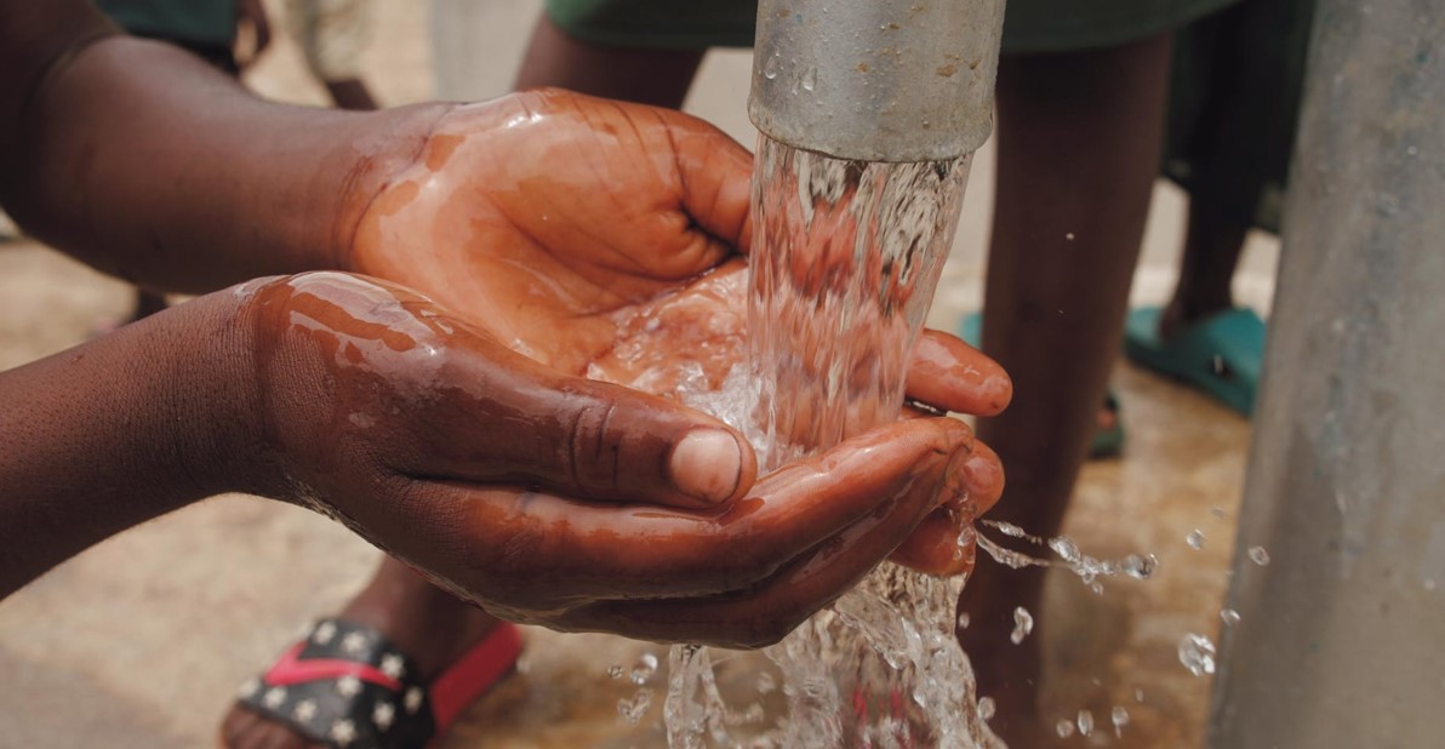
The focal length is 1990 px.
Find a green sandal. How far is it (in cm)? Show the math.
Pixel: (1204, 353)
Opposite edges: (1124, 332), (1258, 367)
Apparent size = sqrt((1258 - 1124)**2 + (367 - 332)**2) = 138 px
Actual size ~ 12.0 cm
Depth = focal length * actual size / apparent size = 1990 * 12.0 / 138 = 173.0 cm
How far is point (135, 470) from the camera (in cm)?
83.9
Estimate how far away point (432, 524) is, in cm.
76.6
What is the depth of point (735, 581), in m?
0.76
